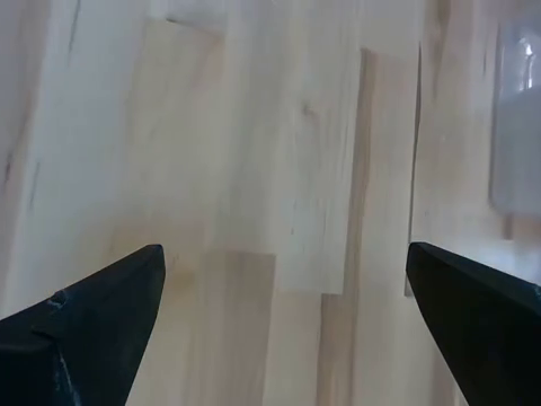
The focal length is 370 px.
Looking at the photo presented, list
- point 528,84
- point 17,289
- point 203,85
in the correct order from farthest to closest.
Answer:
point 528,84 → point 203,85 → point 17,289

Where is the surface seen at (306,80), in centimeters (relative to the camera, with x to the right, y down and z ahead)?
(2.1, -7.4, 22.4)

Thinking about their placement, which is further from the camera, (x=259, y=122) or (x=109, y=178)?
(x=259, y=122)

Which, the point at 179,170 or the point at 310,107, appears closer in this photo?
the point at 179,170

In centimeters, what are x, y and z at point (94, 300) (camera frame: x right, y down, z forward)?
(-3.4, 1.9, 7.0)

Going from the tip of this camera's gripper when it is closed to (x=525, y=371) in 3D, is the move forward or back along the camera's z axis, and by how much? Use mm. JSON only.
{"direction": "back", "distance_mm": 40}

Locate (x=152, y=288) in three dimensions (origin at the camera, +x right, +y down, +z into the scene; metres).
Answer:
(-0.031, 0.022, 0.095)

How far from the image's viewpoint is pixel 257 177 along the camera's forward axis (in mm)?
211

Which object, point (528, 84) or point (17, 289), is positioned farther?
point (528, 84)

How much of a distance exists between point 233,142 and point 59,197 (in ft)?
0.309

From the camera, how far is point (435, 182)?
249mm

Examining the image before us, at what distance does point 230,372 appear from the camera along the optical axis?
0.655ft

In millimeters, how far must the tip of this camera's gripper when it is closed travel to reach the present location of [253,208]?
102

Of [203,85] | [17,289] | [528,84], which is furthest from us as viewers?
[528,84]

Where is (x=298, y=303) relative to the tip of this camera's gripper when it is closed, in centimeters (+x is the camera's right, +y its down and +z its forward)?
(0.9, 4.0, 10.4)

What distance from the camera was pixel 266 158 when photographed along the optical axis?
0.699ft

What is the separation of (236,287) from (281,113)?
0.103 meters

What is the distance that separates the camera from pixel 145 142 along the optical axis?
19.3 centimetres

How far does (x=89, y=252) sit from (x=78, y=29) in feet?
0.375

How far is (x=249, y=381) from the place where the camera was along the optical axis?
0.202m

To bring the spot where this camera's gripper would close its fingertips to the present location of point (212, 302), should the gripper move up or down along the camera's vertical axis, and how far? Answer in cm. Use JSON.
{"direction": "down", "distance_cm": 3.6}

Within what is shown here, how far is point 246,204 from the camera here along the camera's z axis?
0.208 meters

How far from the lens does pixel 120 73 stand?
0.191 m

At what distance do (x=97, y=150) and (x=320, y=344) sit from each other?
164 mm

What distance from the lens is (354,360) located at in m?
0.223

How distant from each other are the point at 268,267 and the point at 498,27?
0.807ft

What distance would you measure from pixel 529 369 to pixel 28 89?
0.712 ft
